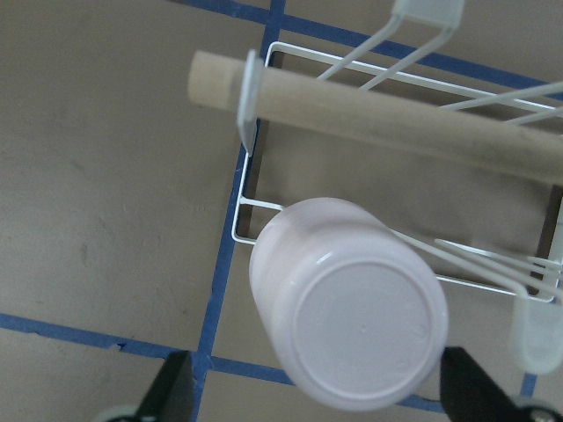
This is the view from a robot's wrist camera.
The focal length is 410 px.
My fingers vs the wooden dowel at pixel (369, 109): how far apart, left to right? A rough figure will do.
1 cm right
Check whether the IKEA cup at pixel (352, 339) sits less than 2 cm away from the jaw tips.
No
